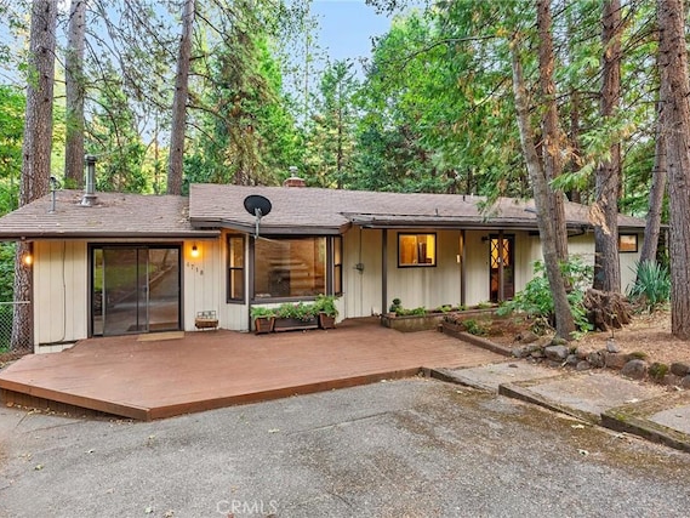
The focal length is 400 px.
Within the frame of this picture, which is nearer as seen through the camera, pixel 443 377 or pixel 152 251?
pixel 443 377

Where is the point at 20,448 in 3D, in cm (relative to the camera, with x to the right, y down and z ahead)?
(-287, 167, 350)

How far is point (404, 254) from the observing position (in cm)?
922

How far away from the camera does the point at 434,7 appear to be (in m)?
7.41

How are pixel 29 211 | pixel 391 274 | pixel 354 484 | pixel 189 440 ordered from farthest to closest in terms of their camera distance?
pixel 391 274
pixel 29 211
pixel 189 440
pixel 354 484

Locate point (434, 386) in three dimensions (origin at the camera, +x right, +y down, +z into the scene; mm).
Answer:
(1091, 1553, 4933)

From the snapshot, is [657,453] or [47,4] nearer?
[657,453]

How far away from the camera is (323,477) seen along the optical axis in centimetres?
284

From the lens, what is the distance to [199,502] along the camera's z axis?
2.55 m

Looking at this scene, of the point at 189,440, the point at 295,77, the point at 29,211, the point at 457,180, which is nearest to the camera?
the point at 189,440

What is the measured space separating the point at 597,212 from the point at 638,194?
16139 millimetres

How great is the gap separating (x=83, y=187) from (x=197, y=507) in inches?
442

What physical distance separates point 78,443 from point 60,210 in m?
5.31

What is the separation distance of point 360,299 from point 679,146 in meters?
5.98

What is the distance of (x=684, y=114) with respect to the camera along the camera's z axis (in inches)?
205

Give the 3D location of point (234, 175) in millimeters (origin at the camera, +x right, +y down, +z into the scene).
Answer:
(-4251, -3218, 15394)

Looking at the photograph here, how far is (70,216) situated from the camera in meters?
7.04

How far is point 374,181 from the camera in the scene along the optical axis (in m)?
18.0

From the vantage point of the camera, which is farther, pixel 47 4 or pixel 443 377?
pixel 47 4

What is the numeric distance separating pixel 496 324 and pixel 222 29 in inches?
441

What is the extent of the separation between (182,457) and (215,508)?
0.84 metres

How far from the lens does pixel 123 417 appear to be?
4.03 m

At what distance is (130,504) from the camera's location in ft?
8.40
